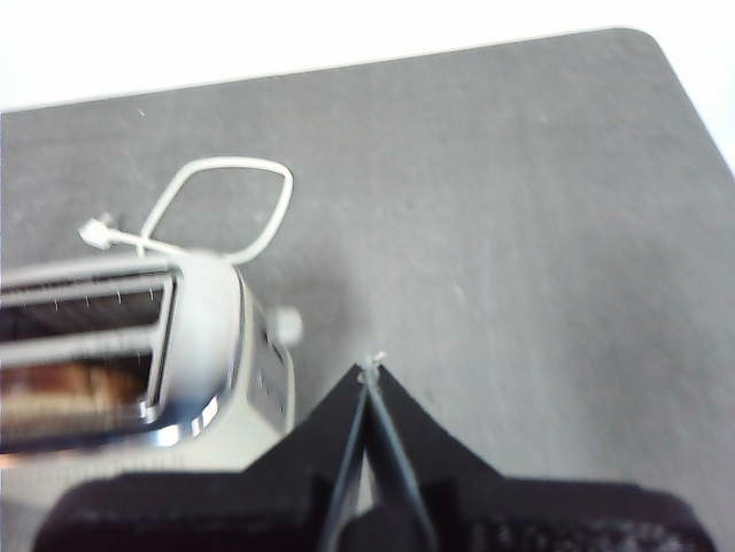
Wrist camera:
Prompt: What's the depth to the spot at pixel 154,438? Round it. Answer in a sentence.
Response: The z-distance from the camera to the spot at pixel 154,438 is 0.32 m.

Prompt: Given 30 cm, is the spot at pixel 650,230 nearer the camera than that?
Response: no

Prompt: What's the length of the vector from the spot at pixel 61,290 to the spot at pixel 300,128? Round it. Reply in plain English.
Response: Straight-line distance, the spot at pixel 61,290 to the spot at pixel 300,128: 0.42 m.

